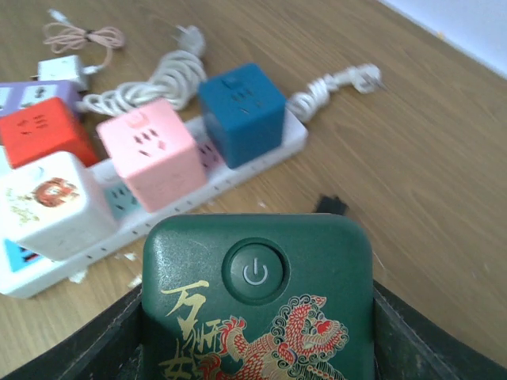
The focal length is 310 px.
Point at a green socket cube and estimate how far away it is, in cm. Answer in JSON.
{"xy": [254, 297], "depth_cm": 7.1}
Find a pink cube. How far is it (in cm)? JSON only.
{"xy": [148, 142], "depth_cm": 23.0}
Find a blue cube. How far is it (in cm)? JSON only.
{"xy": [242, 103], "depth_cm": 25.1}
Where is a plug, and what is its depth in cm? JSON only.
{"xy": [55, 209], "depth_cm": 20.7}
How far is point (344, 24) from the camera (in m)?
0.442
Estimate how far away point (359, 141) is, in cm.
34.5
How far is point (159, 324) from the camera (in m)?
0.071
